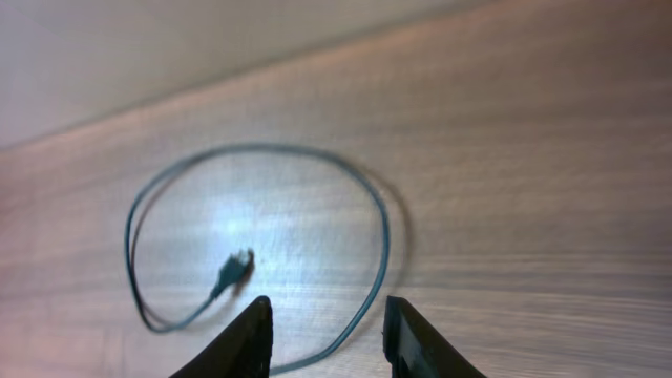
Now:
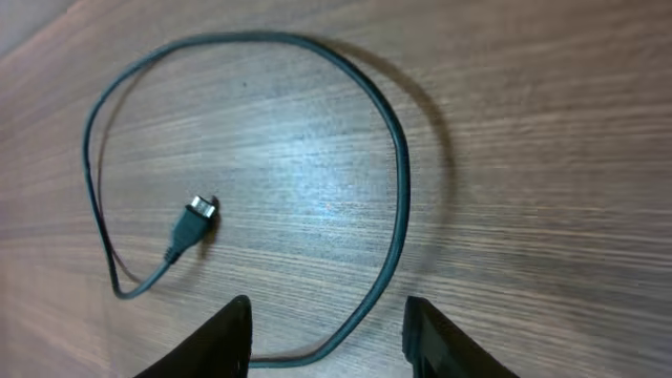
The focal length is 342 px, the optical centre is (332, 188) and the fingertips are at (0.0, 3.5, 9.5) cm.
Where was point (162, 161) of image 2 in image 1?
[204, 226]
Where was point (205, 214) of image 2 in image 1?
[243, 262]
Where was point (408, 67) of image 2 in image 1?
[389, 172]
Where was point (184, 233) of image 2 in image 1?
[225, 276]
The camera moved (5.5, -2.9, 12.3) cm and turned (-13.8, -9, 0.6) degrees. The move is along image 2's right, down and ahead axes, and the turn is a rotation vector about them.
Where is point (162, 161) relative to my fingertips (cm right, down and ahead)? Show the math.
Same point in image 1: (204, 226)
Lens distortion: small
Without the rotation = (204, 226) rotated by (13.8, 9, -0.6) degrees = (262, 144)
Parallax in x = 262 − 162 = 100 px
Pixels from centre = 262 − 332 = -70 px
Depth = (focal length × move right − pixels from centre × move ahead) ÷ parallax = (342 × 5.5 − (-70) × 12.3) ÷ 100 = (1881 − (-861)) ÷ 100 = 2742 ÷ 100 = 27.4 cm
Right of the camera ≈ -13.8 cm
Down from the camera ≈ -2.2 cm
From the fingertips = (right, down, depth) − fingertips = (-13.8, -2.2, 27.4) − (0.0, 3.5, 9.5) = (-13.8, -5.7, 17.9) cm
Is that point where the fingertips would close? no
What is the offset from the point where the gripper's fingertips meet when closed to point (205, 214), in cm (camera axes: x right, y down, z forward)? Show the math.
Same point in image 1: (243, 262)
Lens distortion: small
Without the rotation = (243, 262) rotated by (13.8, 9, -0.6) degrees = (300, 178)
Parallax in x = 300 − 205 = 95 px
Pixels from centre = 300 − 332 = -32 px
Depth = (focal length × move right − pixels from centre × move ahead) ÷ parallax = (342 × 5.5 − (-32) × 12.3) ÷ 95 = (1881 − (-393.6)) ÷ 95 = 2274.6 ÷ 95 = 23.9 cm
Right of the camera = (x − centre x) × depth ÷ focal length = (205 − 332) × 23.9 ÷ 342 = -8.9 cm
Down from the camera = (y − centre y) × depth ÷ focal length = (214 − 188) × 23.9 ÷ 342 = 1.8 cm
From the fingertips = (right, down, depth) − fingertips = (-8.9, 1.8, 23.9) − (0.0, 3.5, 9.5) = (-8.9, -1.7, 14.4) cm
Is that point where the fingertips would close? no
